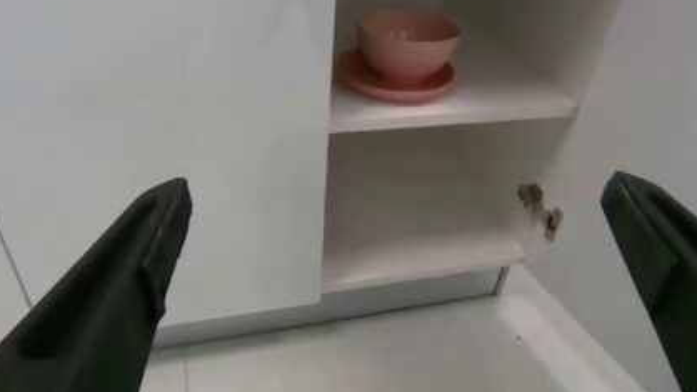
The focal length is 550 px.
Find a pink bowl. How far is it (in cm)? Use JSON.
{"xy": [409, 59], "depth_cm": 69.8}
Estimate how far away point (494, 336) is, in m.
0.922
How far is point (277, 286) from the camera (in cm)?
76.7
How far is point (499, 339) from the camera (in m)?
0.917
